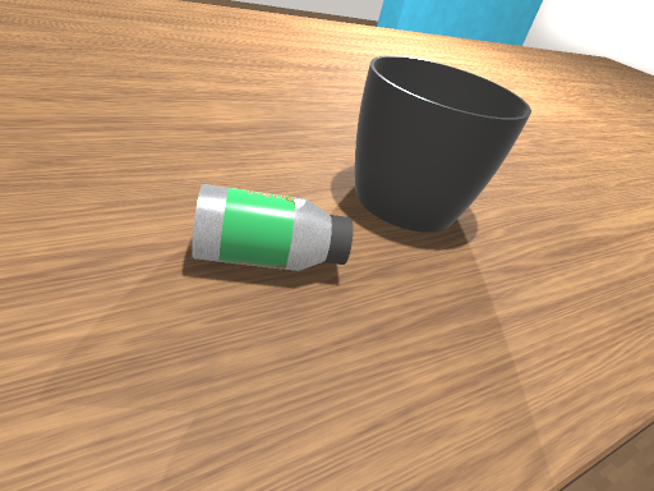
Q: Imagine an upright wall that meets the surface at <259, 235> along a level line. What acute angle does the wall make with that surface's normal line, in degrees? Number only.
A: 63
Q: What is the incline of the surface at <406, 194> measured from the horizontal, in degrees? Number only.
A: 78
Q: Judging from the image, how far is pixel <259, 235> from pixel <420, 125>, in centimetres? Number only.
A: 12.7
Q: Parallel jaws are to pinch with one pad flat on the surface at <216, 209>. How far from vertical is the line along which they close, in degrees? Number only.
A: 32
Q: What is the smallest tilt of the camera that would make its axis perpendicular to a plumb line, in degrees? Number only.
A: 36
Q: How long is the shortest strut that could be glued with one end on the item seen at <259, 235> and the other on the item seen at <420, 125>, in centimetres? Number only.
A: 5.7
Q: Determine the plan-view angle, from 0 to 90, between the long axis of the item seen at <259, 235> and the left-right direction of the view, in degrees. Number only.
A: 4
